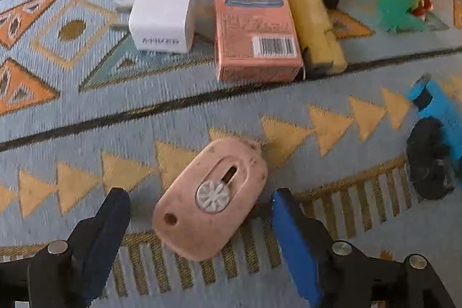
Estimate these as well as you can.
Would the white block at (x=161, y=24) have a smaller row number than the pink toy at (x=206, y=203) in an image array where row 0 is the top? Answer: Yes.
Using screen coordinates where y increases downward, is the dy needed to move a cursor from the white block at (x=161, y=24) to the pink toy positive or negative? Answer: Positive.
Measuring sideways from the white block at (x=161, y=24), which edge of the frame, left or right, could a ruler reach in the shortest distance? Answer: Left.
